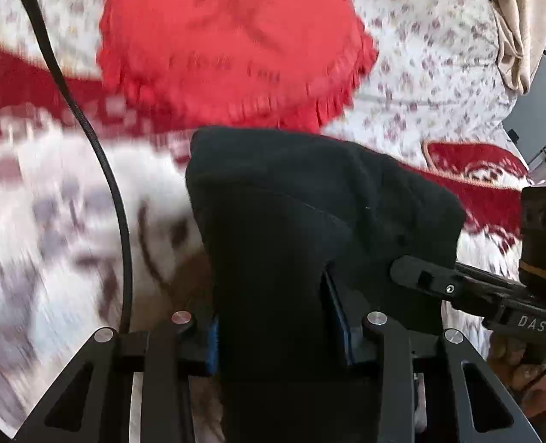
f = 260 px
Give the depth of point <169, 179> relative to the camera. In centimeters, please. 20.9 cm, roughly.
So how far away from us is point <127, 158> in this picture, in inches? 8.0 in.
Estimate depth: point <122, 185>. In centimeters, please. I'd estimate 18.7 cm.
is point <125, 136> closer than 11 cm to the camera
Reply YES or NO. NO.
